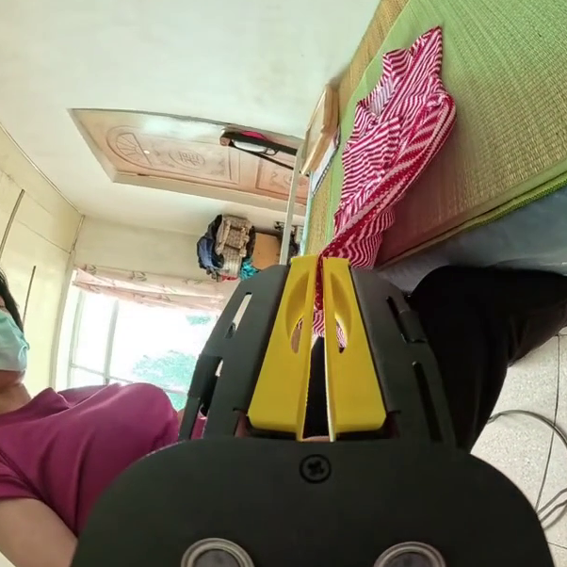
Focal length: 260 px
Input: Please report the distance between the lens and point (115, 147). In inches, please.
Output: 73.7 in
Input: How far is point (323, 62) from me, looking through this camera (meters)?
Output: 0.969 m
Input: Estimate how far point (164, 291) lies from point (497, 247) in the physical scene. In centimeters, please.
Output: 353.3 cm
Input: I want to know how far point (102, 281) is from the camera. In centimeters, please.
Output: 316.6 cm
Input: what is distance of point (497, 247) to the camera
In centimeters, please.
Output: 25.8 cm
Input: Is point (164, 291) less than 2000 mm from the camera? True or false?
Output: false
